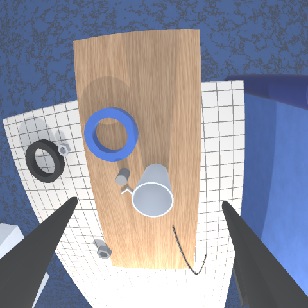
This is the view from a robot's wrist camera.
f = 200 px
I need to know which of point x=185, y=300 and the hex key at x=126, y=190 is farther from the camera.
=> point x=185, y=300
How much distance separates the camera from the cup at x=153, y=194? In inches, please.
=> about 17.0 in
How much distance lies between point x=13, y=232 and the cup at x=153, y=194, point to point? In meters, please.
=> about 1.834 m
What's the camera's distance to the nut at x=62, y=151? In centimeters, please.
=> about 45.3 cm
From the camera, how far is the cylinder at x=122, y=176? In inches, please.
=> about 16.8 in
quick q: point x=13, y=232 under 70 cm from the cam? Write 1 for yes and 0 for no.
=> 0
